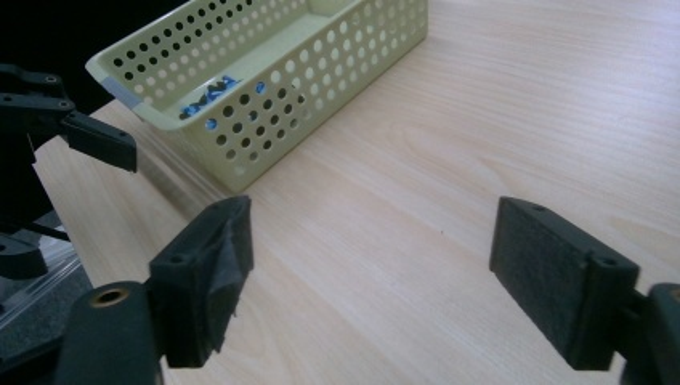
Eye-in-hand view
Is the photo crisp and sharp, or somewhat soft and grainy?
The photo is somewhat soft and grainy.
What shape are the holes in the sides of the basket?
The holes are round.
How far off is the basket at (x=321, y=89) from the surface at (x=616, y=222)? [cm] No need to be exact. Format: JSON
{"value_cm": 23}
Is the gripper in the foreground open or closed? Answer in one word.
Open
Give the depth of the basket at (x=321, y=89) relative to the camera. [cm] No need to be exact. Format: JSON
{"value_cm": 30}
